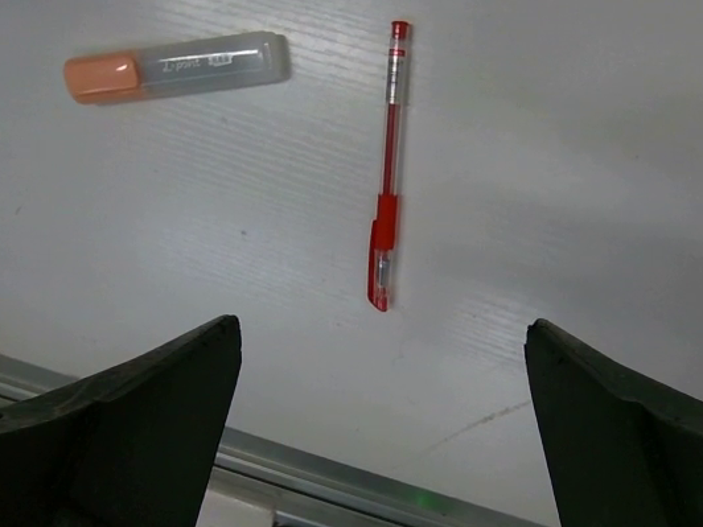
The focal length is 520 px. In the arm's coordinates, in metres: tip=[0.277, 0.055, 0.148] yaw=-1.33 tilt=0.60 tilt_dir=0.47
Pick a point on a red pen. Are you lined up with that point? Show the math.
Red pen: at (382, 239)
Spot straight below the gripper: (431, 225)
Gap right in the image ≈ -0.025 m
Gap up in the image ≈ -0.007 m
Image right, in the arm's axes = (cos(yaw), sin(yaw)) = (cos(-1.33), sin(-1.33)) = (0.238, -0.971)
Image up, in the arm's axes = (-sin(yaw), cos(yaw)) = (0.971, 0.238)
Move = gap right × image right + gap up × image up = -0.025 × (0.238, -0.971) + (-0.007) × (0.971, 0.238) = (-0.013, 0.023) m
Target = tip + move = (0.277, 0.055) + (-0.013, 0.023) = (0.264, 0.078) m
Length of the move = √((-0.013)² + 0.023²) = 0.026 m
Lined up (within 0.02 m)? 0.026 ≥ 0.02, so no
